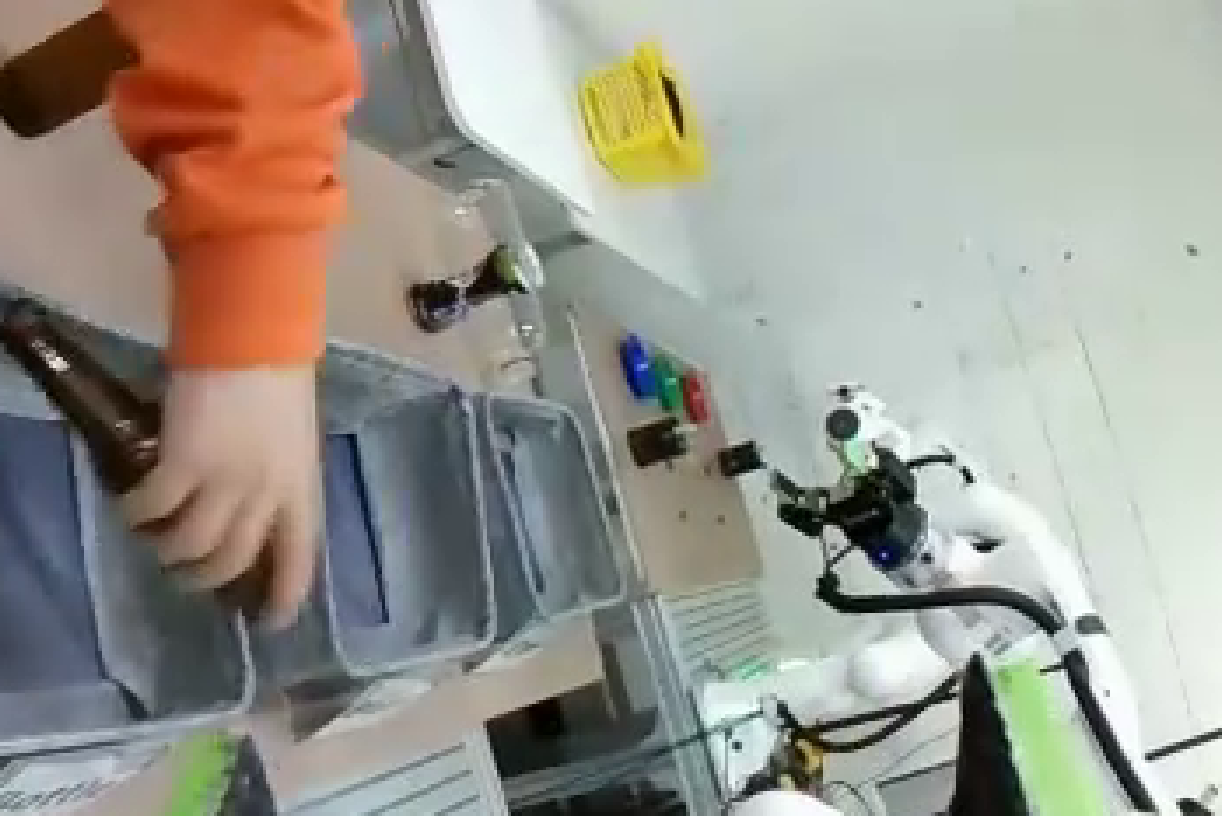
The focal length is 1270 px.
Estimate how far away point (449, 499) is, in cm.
104.1
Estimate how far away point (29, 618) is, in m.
0.639
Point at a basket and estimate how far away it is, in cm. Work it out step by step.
Location: (639, 117)
Edges: (619, 65), (663, 183)
Size in pixels = √((663 − 619)² + (183 − 65)²) = 126 px
Real size ≈ 28.8 cm
Depth = focal length × real size / size in pixels = 1270 × 28.8 / 126 = 290.3 cm
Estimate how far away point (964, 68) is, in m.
3.811
